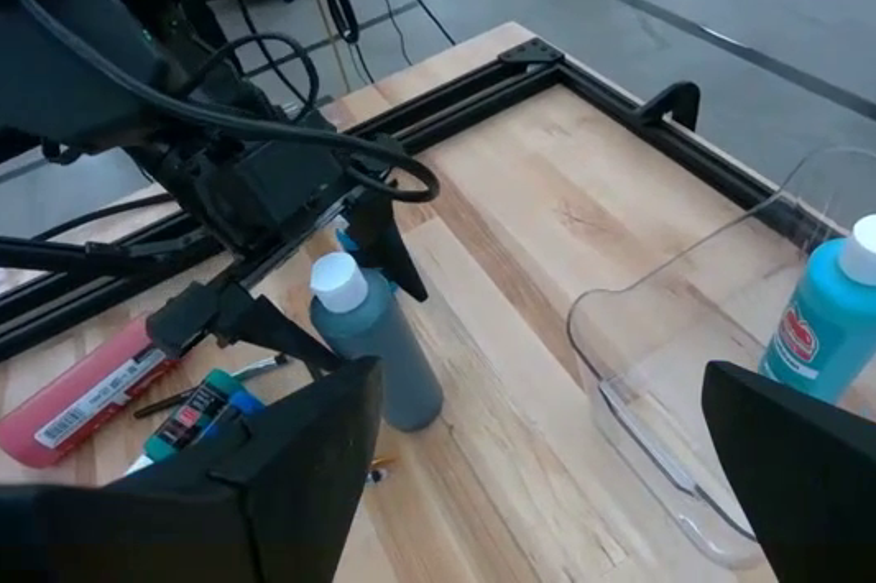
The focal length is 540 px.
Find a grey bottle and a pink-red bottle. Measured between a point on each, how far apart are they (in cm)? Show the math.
Grey bottle: pixel (360, 322), depth ≈ 29.8 cm
Pink-red bottle: pixel (58, 417), depth ≈ 41.0 cm
Gap across the image ≈ 27.5 cm
Depth gap = 41.0 − 29.8 = 11.2 cm
Total distance = √(gap across the image² + depth gap²) = √(27.5² + 11.2²) = 29.7 cm
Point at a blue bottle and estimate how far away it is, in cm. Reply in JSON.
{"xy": [858, 293], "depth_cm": 25.4}
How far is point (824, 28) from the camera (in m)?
2.14
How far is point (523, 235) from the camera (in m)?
0.51
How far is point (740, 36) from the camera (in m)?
2.19
